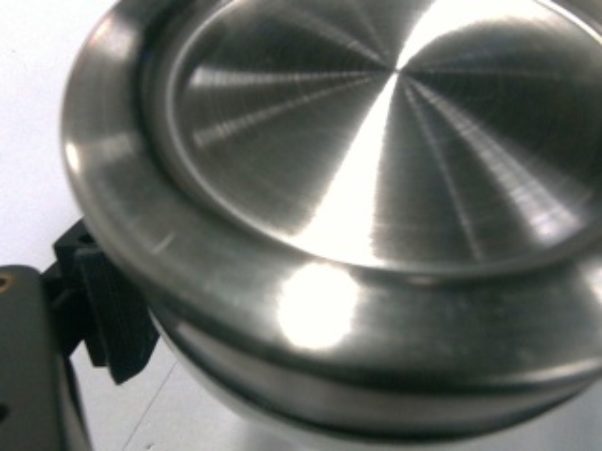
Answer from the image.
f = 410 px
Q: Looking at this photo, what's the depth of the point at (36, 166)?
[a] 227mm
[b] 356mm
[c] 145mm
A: a
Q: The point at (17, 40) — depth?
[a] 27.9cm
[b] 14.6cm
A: a
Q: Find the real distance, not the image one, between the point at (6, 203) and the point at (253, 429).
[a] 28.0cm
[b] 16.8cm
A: b
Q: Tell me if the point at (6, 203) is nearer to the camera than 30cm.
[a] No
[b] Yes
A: b
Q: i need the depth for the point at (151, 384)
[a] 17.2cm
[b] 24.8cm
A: a
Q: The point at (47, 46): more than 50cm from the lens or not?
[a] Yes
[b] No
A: b
